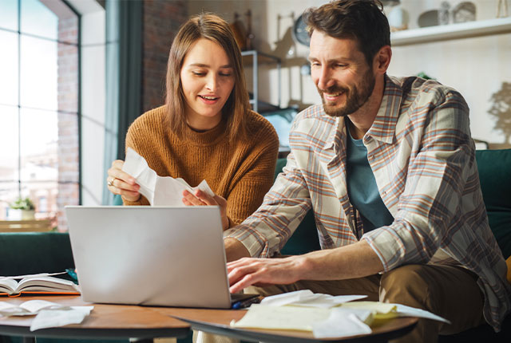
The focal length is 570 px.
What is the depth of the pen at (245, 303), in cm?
107.6
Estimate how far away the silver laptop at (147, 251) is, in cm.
103.0
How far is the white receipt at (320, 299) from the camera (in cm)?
103.2
